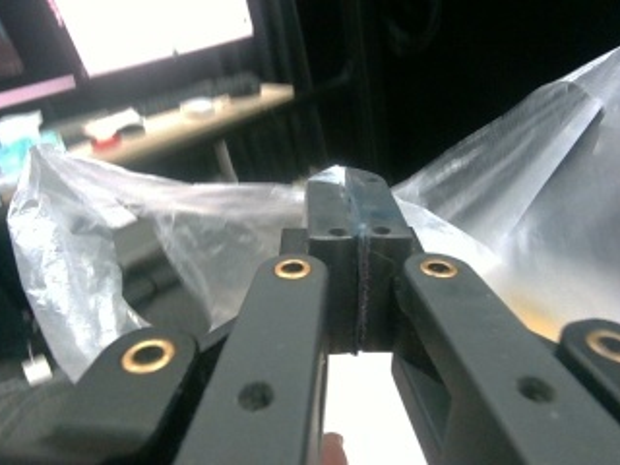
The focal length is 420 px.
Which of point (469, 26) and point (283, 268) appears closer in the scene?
point (283, 268)

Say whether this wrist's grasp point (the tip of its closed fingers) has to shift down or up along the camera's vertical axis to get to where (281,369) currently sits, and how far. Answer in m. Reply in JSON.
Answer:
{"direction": "down", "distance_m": 0.023}

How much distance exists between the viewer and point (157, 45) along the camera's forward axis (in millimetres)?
1454

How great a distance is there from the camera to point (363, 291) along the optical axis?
9.3cm

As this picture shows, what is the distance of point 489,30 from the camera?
3.701ft

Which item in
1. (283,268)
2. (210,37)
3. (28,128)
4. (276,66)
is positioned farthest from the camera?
(276,66)

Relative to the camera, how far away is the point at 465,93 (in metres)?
1.268

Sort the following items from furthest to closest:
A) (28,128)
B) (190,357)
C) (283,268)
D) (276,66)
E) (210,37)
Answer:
(276,66)
(210,37)
(28,128)
(283,268)
(190,357)

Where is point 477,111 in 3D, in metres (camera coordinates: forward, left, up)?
(1.261, -0.509, 0.367)

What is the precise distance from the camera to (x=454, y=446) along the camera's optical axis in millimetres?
61

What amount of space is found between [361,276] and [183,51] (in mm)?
1629

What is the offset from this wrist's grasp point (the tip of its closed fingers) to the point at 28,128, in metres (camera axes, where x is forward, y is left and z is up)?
(0.988, 0.735, 0.263)

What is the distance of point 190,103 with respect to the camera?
53.15 inches

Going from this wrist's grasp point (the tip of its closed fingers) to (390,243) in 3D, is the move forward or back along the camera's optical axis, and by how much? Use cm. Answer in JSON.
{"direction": "back", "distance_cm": 1.7}

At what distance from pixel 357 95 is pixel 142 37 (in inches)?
29.49

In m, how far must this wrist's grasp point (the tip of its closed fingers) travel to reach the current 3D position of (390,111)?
1.529

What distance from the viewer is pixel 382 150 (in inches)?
61.29

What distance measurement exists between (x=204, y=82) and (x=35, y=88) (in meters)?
0.554

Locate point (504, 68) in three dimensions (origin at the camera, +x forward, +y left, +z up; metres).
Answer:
(1.139, -0.536, 0.451)

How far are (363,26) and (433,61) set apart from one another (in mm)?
247

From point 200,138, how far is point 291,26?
2.850ft

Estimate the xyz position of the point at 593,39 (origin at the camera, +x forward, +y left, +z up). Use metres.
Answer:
(0.930, -0.643, 0.437)

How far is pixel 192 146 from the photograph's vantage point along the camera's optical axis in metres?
1.153

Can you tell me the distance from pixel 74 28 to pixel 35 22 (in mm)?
99

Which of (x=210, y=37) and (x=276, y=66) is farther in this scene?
(x=276, y=66)

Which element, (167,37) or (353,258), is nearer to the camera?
(353,258)

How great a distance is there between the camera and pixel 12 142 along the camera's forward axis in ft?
3.538
